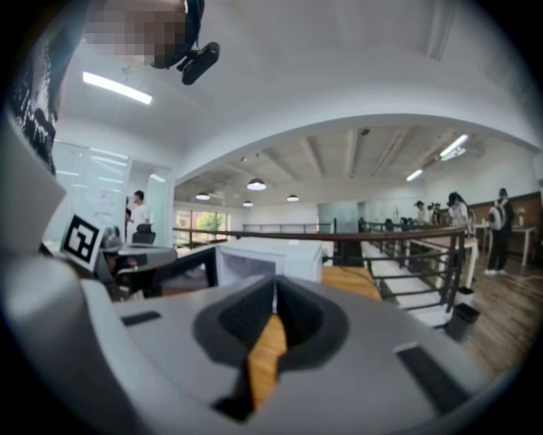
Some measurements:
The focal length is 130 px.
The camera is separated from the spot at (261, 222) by 5.23 meters.
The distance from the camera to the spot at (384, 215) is 3.73 meters.
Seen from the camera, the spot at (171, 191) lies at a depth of 2.51 meters.
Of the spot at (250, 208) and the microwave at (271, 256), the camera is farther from the spot at (250, 208).
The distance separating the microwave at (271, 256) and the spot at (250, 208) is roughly 5.15 meters.
